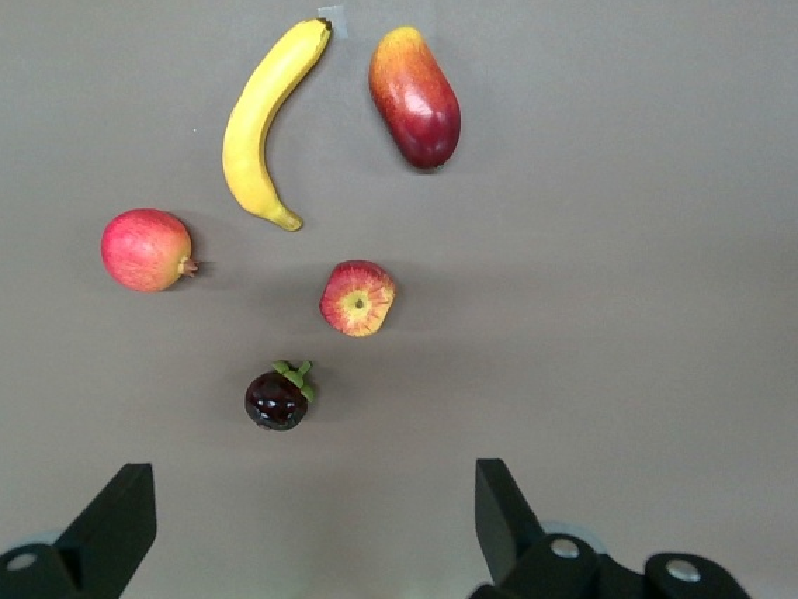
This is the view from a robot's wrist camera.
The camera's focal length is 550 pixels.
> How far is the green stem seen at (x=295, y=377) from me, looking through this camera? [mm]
Approximately 534mm
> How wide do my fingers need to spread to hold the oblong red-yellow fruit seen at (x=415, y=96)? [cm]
Approximately 6cm
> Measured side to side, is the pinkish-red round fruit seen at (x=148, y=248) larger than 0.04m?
Yes
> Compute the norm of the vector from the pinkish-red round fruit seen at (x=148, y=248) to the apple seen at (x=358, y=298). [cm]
Approximately 19cm
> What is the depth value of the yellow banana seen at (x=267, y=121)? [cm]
Approximately 49cm
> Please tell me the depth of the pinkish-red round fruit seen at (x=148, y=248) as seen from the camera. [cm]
Approximately 48cm
